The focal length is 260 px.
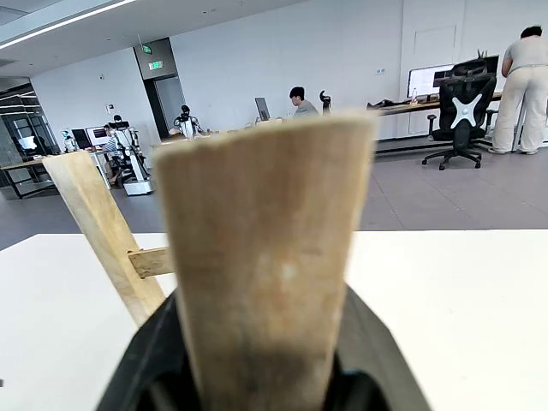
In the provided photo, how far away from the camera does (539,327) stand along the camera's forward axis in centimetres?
25.0

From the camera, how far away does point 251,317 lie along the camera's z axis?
0.059 meters

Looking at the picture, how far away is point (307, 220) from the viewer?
0.052m

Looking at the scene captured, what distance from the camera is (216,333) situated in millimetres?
60

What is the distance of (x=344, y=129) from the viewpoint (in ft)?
0.153

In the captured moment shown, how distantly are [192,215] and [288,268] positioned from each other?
2.3 centimetres

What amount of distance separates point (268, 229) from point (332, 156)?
0.062 feet

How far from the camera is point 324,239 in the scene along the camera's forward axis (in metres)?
0.054

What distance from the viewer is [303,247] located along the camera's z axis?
54 mm

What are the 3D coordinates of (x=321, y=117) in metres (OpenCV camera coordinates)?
(0.009, -0.020, 0.047)

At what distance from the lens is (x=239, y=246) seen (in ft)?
0.176

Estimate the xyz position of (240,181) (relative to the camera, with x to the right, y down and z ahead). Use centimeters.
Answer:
(-0.6, -0.9, 5.0)

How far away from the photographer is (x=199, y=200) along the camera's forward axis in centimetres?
5.1

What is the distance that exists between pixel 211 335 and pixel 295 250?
28 mm

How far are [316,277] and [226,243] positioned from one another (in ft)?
0.069

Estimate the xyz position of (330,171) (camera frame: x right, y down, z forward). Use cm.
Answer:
(1.1, -1.1, 4.9)
